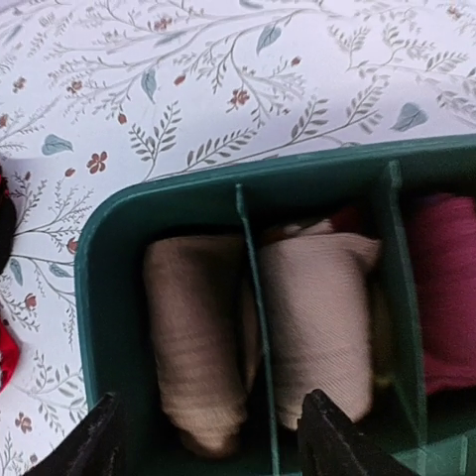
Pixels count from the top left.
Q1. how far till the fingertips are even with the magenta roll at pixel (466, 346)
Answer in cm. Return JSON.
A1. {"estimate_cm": 1.4}

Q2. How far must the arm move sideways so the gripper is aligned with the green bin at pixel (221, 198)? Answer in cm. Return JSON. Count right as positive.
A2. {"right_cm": 0.4}

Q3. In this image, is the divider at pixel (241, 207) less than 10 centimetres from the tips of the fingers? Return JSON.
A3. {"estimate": true}

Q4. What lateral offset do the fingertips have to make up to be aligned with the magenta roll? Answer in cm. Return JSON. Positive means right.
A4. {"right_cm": 10.5}

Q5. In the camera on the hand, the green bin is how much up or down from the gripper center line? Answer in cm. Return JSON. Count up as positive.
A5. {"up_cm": 4.4}

